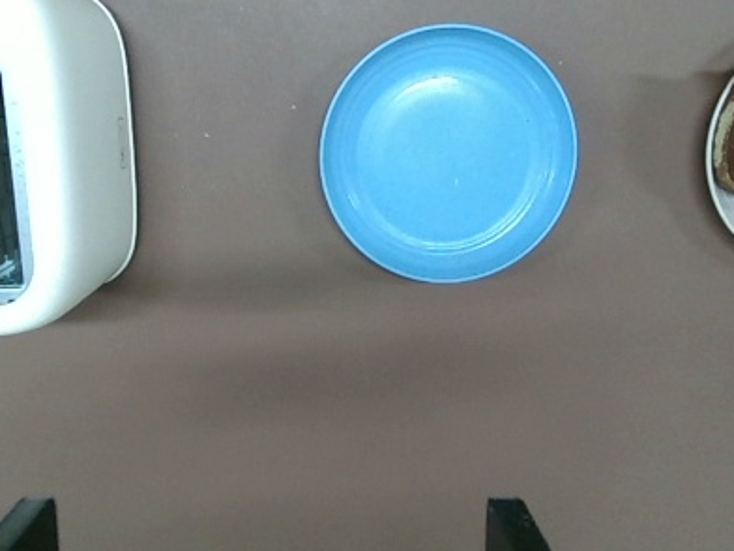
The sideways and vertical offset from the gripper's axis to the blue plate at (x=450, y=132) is 11cm right and 11cm up.
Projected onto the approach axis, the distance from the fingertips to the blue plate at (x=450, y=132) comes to 42cm.
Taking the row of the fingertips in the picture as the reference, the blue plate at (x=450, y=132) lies above it.
